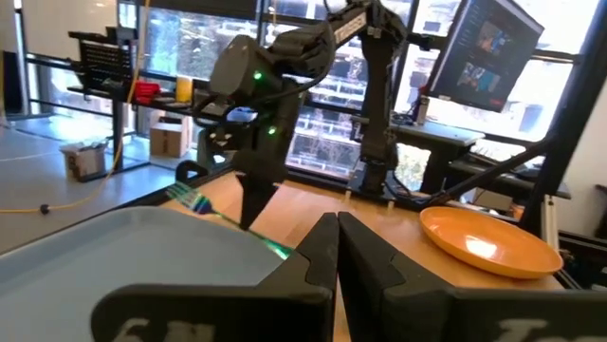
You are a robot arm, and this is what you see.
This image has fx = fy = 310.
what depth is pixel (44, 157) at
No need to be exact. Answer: 2.8 m.
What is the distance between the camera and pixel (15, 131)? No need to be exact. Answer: 3.3 m.
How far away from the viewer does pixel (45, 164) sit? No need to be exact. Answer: 2.6 m.
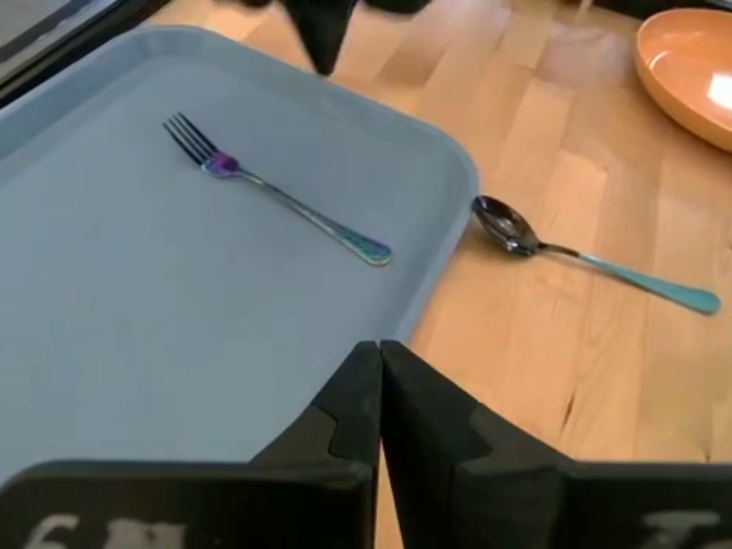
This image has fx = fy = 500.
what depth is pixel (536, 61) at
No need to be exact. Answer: 0.6 m.
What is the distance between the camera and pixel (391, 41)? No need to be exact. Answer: 0.5 m.
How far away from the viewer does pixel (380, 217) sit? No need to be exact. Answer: 0.4 m.
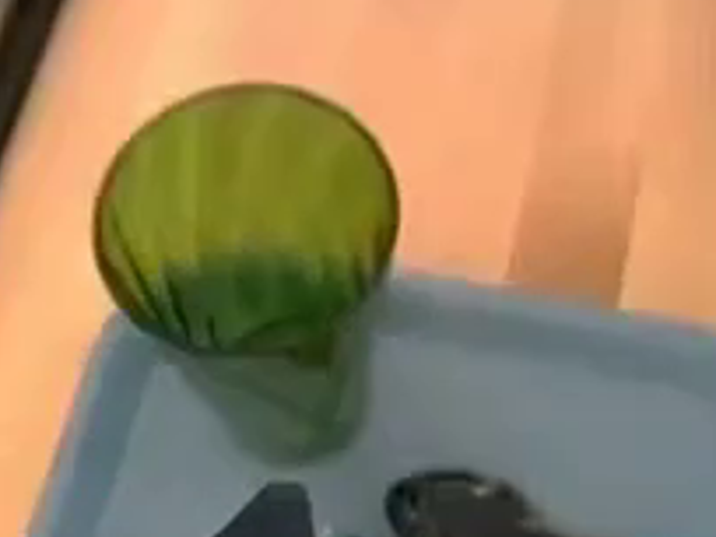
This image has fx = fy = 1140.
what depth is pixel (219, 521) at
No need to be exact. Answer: 0.5 m.
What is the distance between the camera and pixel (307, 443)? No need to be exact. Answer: 0.5 m.
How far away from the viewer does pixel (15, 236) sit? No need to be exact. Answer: 0.6 m.
